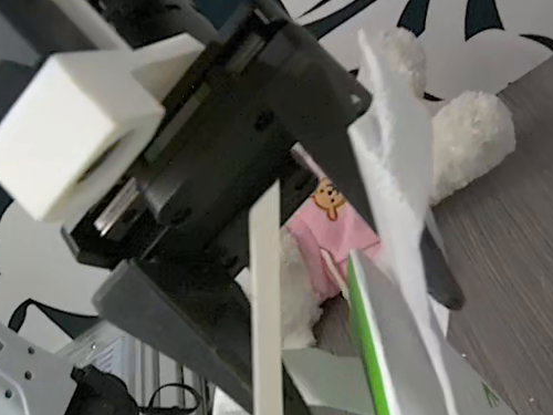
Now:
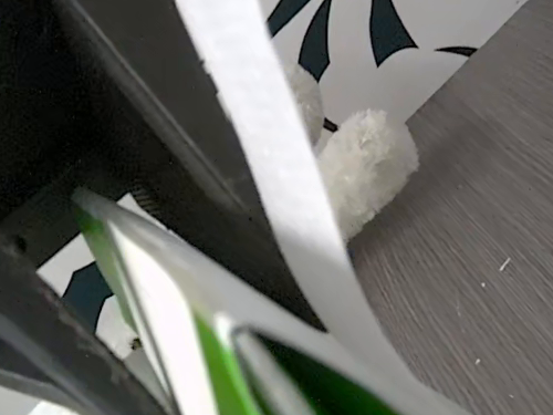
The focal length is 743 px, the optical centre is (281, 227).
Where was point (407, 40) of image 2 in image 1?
[496, 21]
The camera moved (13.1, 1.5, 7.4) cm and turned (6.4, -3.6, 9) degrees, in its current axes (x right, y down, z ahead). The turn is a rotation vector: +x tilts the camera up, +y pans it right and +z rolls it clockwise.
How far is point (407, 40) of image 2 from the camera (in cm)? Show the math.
Same point in image 1: (496, 21)
Lens distortion: small, but non-square pixels can throw off triangulation
Depth ≈ 73.5 cm
